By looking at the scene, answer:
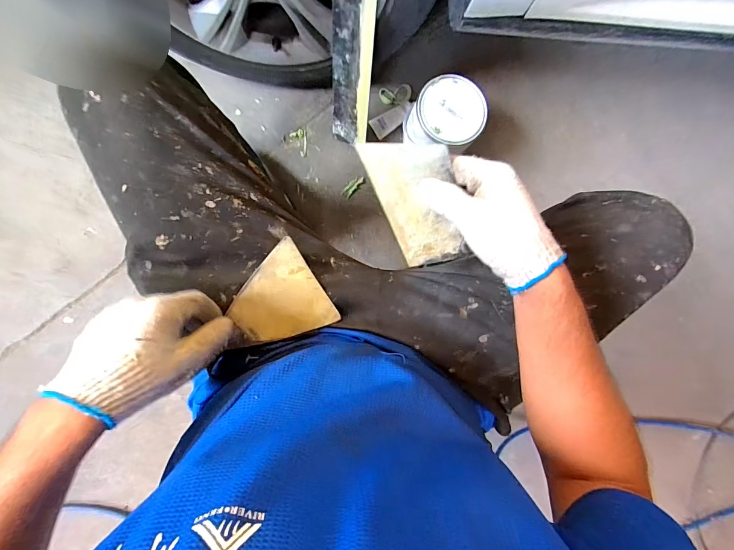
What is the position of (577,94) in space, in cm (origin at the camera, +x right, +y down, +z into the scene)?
(56.7, -48.7, 92.0)

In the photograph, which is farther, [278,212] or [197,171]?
[278,212]

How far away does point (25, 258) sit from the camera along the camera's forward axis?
0.772m

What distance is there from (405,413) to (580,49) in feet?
3.536

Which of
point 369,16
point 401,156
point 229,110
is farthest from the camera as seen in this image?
point 229,110

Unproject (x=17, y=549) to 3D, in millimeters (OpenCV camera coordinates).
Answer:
(-238, 187, 232)

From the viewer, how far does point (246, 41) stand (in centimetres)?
71.9

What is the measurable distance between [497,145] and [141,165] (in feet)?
2.773

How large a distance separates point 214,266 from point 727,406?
1327mm

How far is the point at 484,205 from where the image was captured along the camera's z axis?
281mm

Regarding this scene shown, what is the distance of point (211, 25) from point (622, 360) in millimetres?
1440

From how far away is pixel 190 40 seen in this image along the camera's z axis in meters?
0.700

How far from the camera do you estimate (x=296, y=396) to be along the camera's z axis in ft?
0.950

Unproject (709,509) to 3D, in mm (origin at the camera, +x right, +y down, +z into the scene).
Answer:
(912, 626, 909)

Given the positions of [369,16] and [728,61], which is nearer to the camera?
[369,16]

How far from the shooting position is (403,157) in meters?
0.297

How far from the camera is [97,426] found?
0.820 feet

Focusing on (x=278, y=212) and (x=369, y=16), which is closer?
(x=278, y=212)

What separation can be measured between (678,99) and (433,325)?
1231mm

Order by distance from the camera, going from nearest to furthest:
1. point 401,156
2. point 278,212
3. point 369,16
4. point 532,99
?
point 401,156, point 278,212, point 369,16, point 532,99

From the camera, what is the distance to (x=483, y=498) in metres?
0.228

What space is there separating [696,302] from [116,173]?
1.281m

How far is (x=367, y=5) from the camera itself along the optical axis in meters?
0.613
